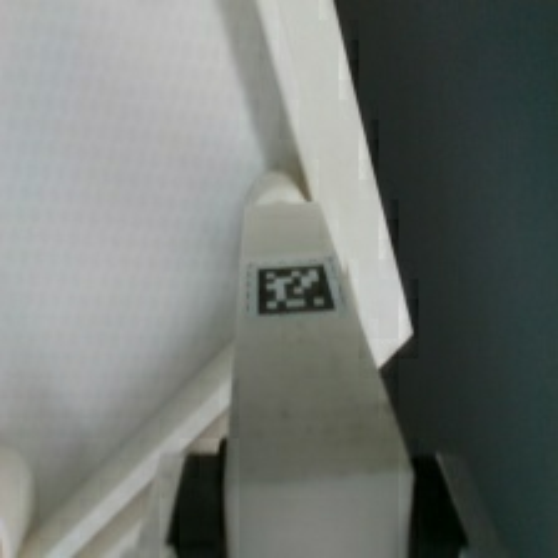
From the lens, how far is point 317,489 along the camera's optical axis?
0.068 metres

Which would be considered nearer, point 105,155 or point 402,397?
point 105,155

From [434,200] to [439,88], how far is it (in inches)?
1.27

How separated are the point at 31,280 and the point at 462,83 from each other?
22.1cm

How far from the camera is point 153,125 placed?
0.187m

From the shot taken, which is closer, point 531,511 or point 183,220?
point 183,220

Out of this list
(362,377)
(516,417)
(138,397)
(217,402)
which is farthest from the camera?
(516,417)

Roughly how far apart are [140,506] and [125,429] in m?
0.030

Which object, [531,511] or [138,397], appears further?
[531,511]

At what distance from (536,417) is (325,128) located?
0.174m

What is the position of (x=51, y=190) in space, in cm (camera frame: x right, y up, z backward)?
(-11.0, 2.2, -18.7)

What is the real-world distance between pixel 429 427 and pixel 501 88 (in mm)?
111

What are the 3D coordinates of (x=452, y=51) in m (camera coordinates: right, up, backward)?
(0.084, 0.063, -0.197)

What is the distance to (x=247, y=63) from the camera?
0.614 feet

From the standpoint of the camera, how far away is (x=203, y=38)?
0.183 metres

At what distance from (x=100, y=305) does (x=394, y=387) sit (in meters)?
0.160

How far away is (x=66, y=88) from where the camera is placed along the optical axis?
180 mm

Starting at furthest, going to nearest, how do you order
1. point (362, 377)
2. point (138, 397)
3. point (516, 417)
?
1. point (516, 417)
2. point (138, 397)
3. point (362, 377)

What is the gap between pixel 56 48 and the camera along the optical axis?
0.177 meters

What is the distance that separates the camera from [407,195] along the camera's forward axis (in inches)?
8.14

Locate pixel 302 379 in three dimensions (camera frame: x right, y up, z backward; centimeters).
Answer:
(0.4, -1.3, -8.3)

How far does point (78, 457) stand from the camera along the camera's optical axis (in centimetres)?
21.0

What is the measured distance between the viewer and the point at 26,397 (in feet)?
0.662
